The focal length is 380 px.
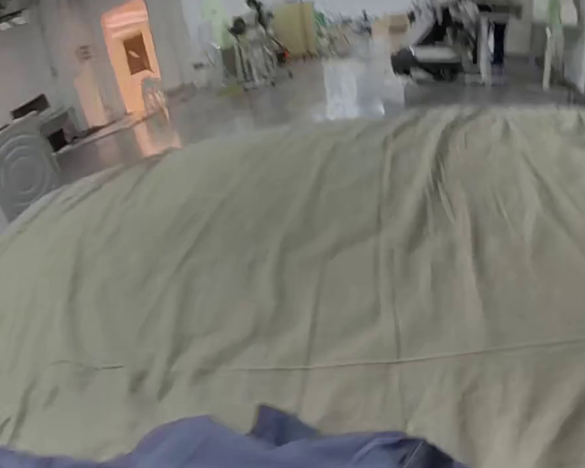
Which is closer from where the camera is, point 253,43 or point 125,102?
point 253,43

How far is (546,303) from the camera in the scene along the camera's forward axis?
0.270 meters

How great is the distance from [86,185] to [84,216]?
0.352 m

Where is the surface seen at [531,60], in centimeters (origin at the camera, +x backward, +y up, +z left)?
(-391.1, 245.1, -283.3)

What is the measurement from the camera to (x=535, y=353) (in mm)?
232

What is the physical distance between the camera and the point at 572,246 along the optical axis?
0.322 meters

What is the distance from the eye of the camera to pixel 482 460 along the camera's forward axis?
0.588 feet

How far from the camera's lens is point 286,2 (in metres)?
6.250

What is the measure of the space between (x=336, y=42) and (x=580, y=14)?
4.669m

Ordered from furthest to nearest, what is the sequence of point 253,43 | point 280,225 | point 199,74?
point 199,74
point 253,43
point 280,225

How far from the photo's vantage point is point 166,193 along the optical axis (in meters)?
0.753

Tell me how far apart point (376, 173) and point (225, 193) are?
25.6 cm

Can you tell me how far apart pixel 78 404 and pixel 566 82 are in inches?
170.12

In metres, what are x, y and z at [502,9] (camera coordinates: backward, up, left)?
(-2.950, 2.362, -1.817)

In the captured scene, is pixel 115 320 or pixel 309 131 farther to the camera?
pixel 309 131

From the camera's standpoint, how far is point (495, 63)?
11.808ft

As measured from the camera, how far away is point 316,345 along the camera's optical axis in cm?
30.6

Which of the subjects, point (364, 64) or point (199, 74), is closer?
point (364, 64)

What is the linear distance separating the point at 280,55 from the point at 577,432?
7401 mm

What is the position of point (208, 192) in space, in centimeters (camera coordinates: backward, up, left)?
(-68.1, 7.8, 15.3)

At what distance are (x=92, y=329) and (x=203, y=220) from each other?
0.231 m

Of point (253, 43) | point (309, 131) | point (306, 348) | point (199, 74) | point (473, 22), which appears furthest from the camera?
point (199, 74)

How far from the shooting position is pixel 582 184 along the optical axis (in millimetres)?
428
